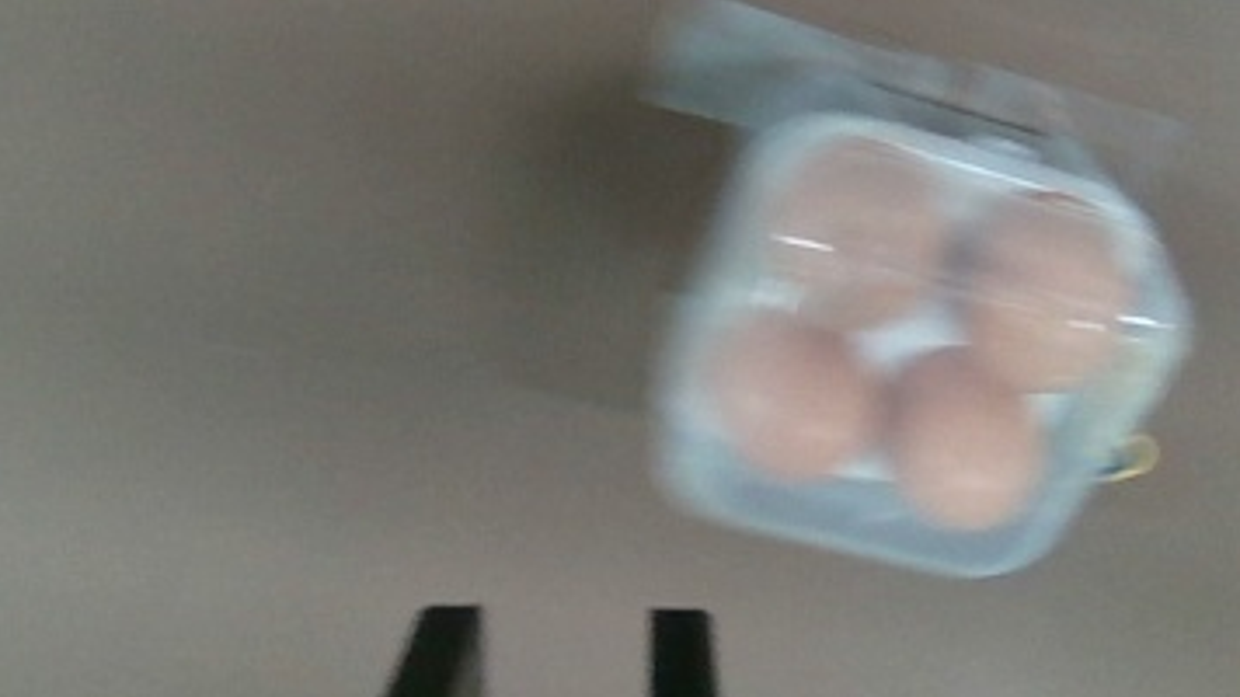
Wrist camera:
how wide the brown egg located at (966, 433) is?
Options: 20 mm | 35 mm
35 mm
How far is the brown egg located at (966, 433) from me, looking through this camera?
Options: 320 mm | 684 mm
320 mm
